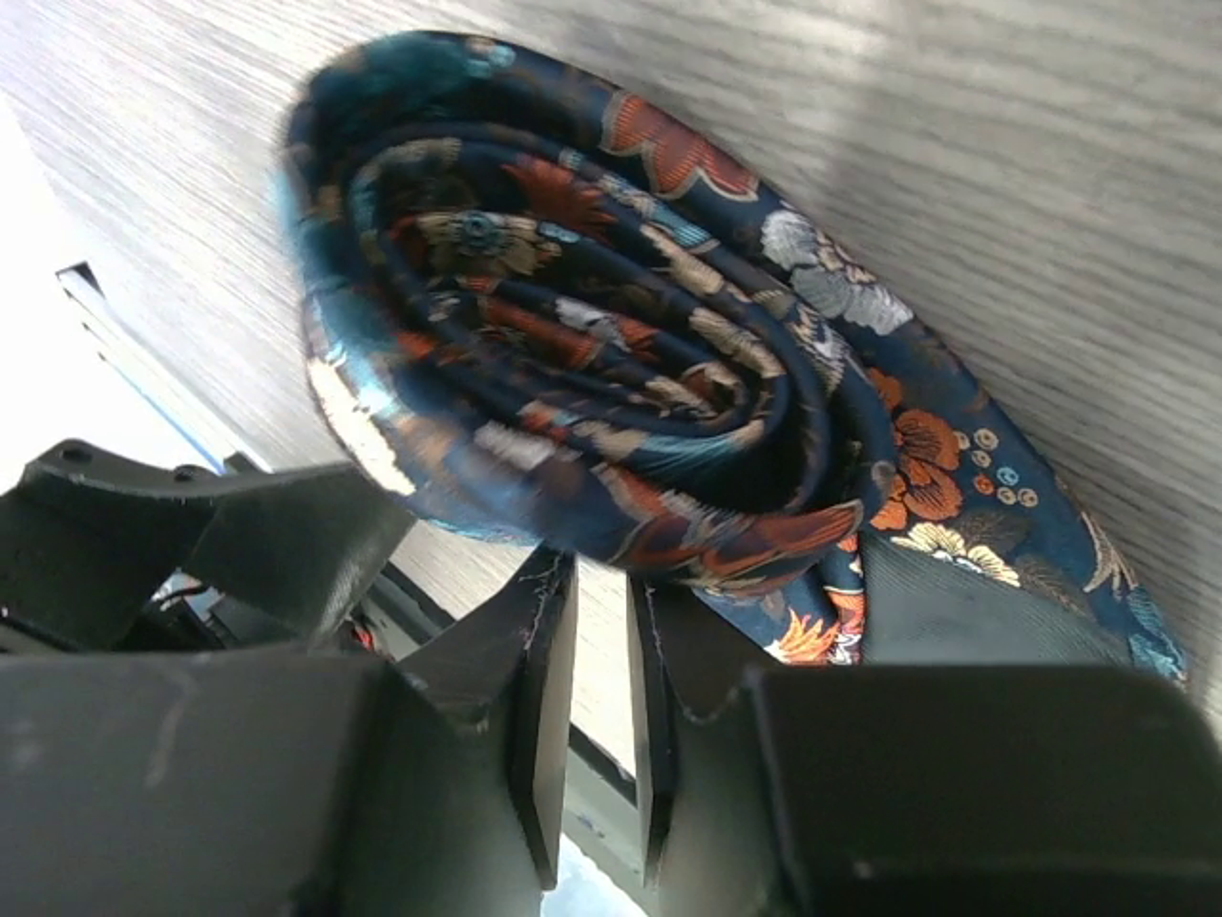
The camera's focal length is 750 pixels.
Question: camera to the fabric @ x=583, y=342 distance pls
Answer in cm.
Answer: Close to 11.5 centimetres.

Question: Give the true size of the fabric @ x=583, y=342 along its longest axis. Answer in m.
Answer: About 0.126 metres, I think.

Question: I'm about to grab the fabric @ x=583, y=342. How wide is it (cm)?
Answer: Somewhere near 5.8 centimetres.

